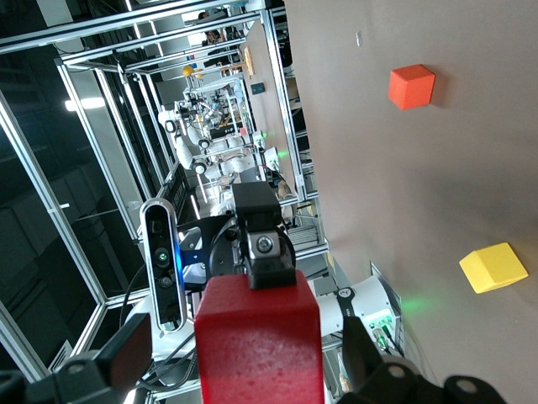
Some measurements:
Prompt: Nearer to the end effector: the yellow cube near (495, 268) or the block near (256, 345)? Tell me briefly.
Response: Should be the block.

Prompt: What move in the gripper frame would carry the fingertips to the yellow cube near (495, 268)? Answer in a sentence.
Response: Go 30.8 cm to the right, 5.5 cm down and 25.2 cm forward.

